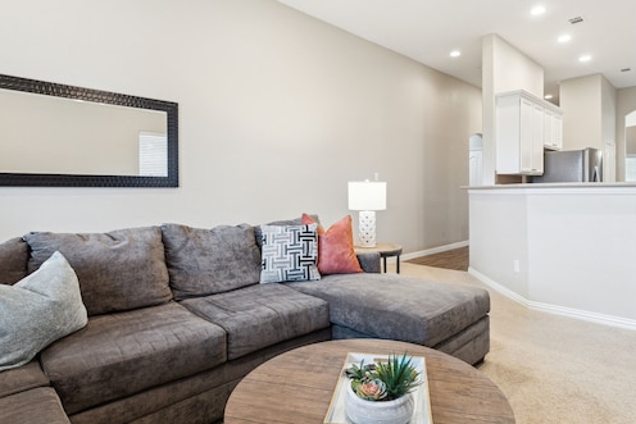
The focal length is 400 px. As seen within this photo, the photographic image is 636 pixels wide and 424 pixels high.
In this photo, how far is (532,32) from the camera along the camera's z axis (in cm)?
495

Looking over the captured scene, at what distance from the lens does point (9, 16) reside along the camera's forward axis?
262 centimetres

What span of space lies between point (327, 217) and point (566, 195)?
2.45 meters

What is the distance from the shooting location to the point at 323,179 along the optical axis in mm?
4645

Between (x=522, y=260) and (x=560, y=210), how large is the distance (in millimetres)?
622

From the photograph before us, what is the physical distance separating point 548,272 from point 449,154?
361cm

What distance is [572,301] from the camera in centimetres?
327

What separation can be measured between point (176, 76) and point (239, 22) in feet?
2.96

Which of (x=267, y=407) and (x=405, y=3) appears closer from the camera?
(x=267, y=407)

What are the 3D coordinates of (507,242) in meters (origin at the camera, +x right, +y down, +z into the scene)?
(1.92, 0.31, 3.94)

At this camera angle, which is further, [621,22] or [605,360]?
[621,22]

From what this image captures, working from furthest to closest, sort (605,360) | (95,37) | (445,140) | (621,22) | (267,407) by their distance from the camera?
(445,140) → (621,22) → (95,37) → (605,360) → (267,407)

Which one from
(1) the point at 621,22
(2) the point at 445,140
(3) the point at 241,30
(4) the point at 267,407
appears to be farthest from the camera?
(2) the point at 445,140

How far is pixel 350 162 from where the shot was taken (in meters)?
4.97

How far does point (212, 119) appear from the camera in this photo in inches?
142

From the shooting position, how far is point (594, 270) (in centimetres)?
312

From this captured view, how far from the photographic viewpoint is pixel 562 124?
21.8ft

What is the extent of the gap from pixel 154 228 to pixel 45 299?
0.91 meters

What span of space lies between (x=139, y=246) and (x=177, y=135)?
1313mm

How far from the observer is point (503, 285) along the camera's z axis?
4.07 meters

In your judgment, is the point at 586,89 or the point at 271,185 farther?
the point at 586,89

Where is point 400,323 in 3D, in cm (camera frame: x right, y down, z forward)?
(43, 58, 207)

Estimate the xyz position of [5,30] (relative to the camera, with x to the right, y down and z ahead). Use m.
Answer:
(-1.98, -1.16, 2.61)
